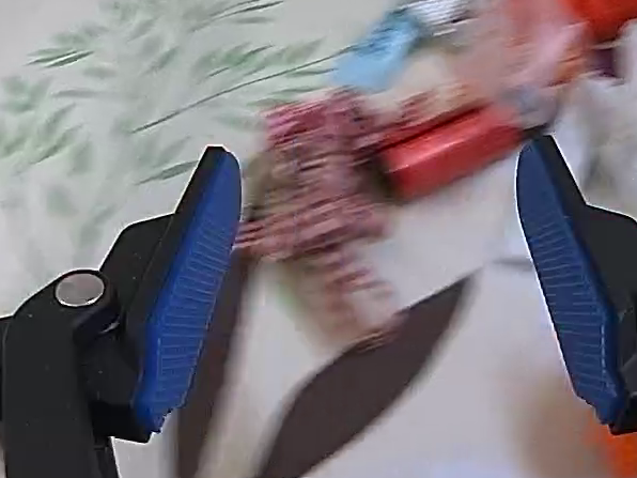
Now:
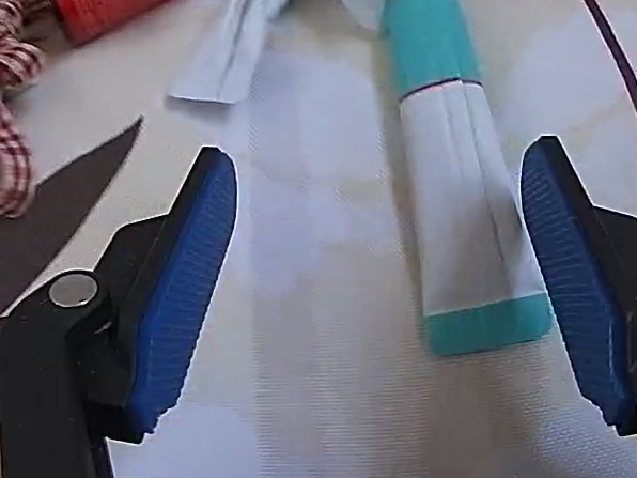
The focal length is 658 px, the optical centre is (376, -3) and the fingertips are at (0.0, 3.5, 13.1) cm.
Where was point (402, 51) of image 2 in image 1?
out of view
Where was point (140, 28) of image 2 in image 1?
[449, 195]
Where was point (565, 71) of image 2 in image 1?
out of view
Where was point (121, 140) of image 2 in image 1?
[454, 290]
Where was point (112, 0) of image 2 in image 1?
[432, 173]
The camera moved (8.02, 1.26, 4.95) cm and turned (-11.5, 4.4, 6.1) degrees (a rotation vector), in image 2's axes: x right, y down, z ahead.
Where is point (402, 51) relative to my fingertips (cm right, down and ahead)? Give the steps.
Same point in image 1: out of view, so can't triangulate
Depth: about 15.5 cm
Right of the camera = (x - centre x) * depth / focal length = (402 - 376) * 15.5 / 658 = 0.6 cm
Down from the camera = (y - centre y) * depth / focal length = (51 - (-3)) * 15.5 / 658 = 1.3 cm
From the fingertips = (right, down, depth) - fingertips = (0.6, 1.3, 15.5) - (0.0, 3.5, 13.1) = (0.6, -2.2, 2.4) cm
Between the fingers? no
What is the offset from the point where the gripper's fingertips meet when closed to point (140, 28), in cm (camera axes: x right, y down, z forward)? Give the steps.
Same point in image 1: (449, 195)
Lens distortion: small
Corrected for the turn = (449, 195) rotated by (11.5, -4.4, -6.1) degrees = (409, 51)
Shift in x = 409 - 140 = 269 px
Pixels from centre = 409 - 376 = 33 px
Depth = (focal length * move right - pixels from centre * move ahead) / shift = (658 * 8.02 - 33 * 4.95) / 269 = (5277.16 - 163.35) / 269 = 5113.81 / 269 = 19.0 cm
Right of the camera: about -7.2 cm
Down from the camera: about 0.9 cm
From the fingertips = (right, down, depth) - fingertips = (-7.2, 0.9, 19.0) - (0.0, 3.5, 13.1) = (-7.2, -2.6, 5.9) cm
Between the fingers? no
